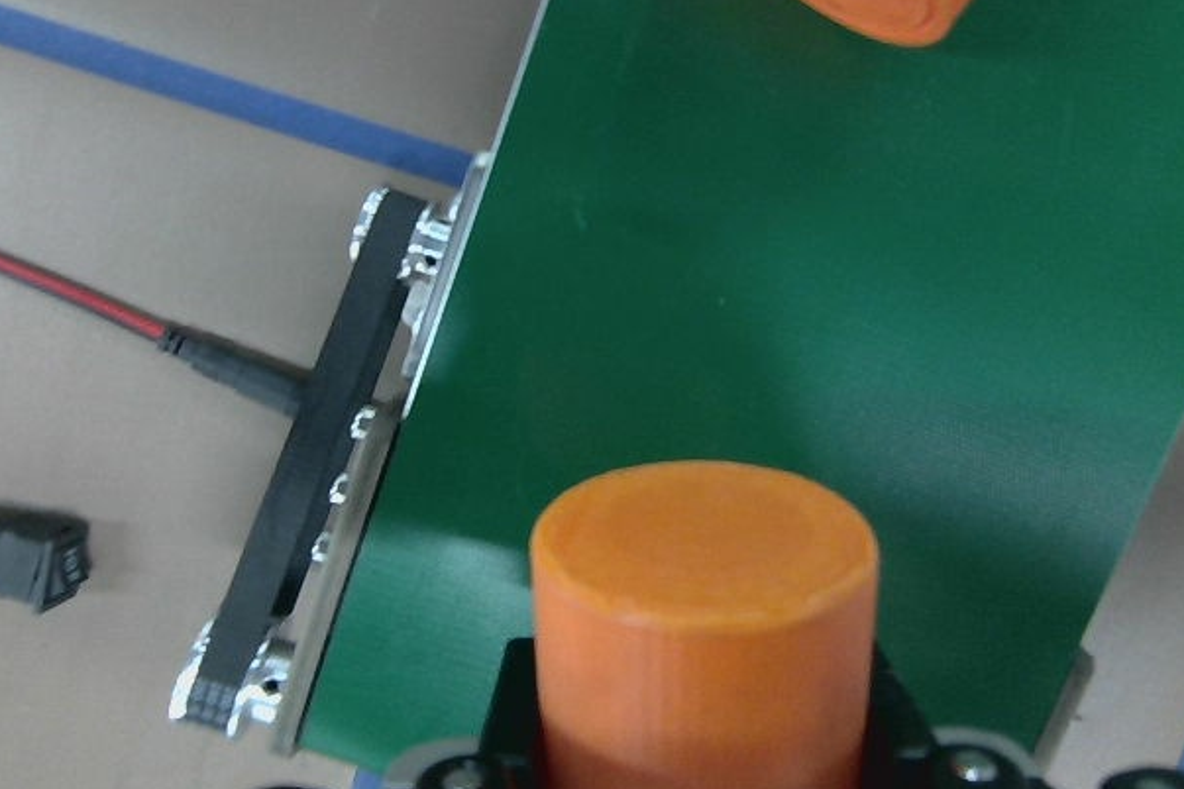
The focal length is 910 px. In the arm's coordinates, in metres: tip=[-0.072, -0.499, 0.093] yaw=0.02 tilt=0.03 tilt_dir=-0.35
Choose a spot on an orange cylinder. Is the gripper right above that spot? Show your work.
Orange cylinder: pixel (703, 591)
Spot straight below the gripper: (686, 687)
Gap right in the image ≈ 0.001 m
Gap up in the image ≈ 0.028 m
Image right, in the arm's axes = (cos(yaw), sin(yaw)) = (cos(0.02), sin(0.02)) = (1.000, 0.020)
Image up, in the arm's axes = (-sin(yaw), cos(yaw)) = (-0.020, 1.000)
Move = gap right * image right + gap up * image up = 0.001 * (1.000, 0.020) + 0.028 * (-0.020, 1.000) = (0.000, 0.028) m
New position = tip + move = (-0.072, -0.499) + (0.000, 0.028) = (-0.072, -0.471) m
Length of the move = sqrt(0.000^2 + 0.028^2) = 0.028 m
Lined up (within 0.02 m)? 0.028 >= 0.02, so no
